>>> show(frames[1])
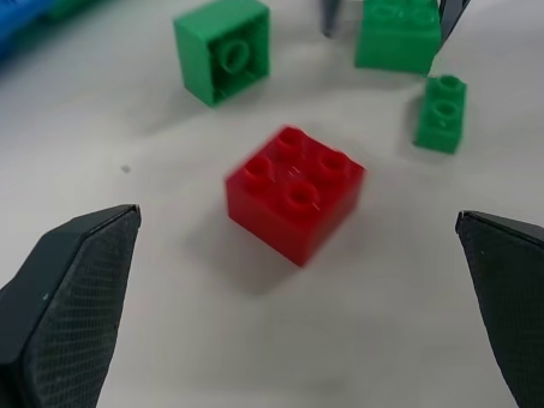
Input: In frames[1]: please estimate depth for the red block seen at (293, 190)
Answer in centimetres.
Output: 13.8
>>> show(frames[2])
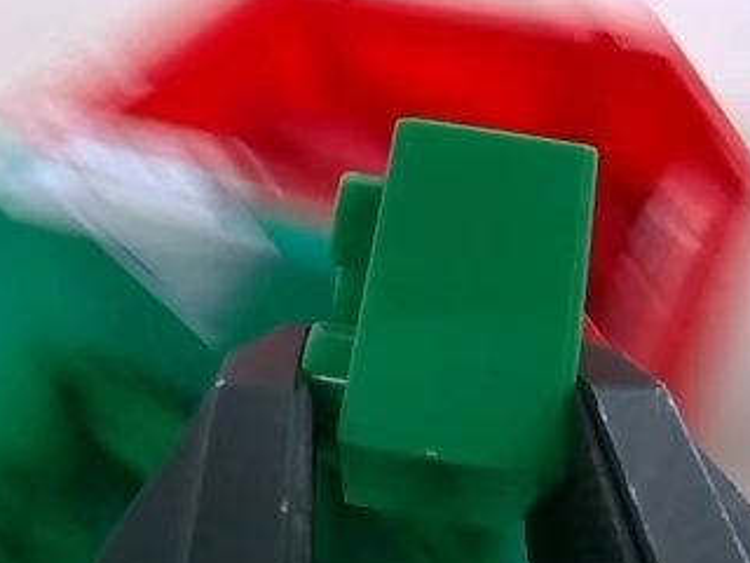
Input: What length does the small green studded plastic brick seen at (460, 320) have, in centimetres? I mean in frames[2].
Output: 3.8
